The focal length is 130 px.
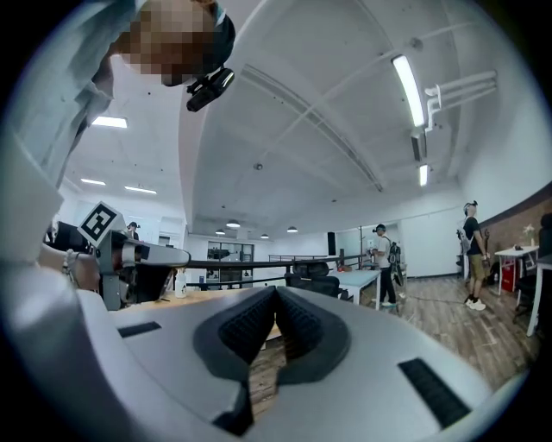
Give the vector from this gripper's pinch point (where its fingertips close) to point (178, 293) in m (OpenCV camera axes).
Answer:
(-0.723, 0.486, 0.632)

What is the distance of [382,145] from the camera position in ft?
7.476

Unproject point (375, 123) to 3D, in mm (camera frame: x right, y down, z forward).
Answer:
(1926, -1898, 1813)

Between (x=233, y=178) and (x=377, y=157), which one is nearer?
(x=377, y=157)

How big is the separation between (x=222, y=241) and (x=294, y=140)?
548.7cm

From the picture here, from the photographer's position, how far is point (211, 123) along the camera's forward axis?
6.945 ft

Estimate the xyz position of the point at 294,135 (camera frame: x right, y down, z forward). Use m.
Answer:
(0.375, -1.829, 2.525)

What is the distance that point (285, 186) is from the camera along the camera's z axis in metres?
4.475

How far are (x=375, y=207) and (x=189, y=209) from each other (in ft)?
20.383

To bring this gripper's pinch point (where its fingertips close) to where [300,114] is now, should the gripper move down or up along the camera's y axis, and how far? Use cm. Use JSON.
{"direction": "up", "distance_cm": 189.2}

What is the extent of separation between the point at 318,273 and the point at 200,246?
6.328m

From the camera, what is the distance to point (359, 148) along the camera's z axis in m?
2.503

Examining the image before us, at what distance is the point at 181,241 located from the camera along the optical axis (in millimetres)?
4612

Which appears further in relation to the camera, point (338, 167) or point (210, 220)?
point (210, 220)

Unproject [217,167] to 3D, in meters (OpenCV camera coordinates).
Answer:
(-1.709, -1.514, 3.375)

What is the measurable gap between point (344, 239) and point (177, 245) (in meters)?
7.220

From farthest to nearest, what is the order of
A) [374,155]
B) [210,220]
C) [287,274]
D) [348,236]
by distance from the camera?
1. [210,220]
2. [348,236]
3. [374,155]
4. [287,274]

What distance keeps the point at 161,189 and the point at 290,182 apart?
5175 mm

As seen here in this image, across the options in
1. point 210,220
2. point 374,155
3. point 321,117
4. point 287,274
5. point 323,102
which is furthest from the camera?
point 210,220

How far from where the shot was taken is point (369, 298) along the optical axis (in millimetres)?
2158

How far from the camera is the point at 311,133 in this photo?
242.0 centimetres

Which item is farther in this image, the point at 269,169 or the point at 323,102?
the point at 269,169

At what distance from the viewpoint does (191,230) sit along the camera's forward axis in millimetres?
5558

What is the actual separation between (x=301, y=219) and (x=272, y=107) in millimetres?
4950

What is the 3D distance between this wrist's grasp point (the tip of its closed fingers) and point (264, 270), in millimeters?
7472

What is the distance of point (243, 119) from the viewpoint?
2.125 meters

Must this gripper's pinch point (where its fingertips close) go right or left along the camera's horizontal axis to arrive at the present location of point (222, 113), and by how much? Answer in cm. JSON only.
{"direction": "left", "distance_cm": 104.2}
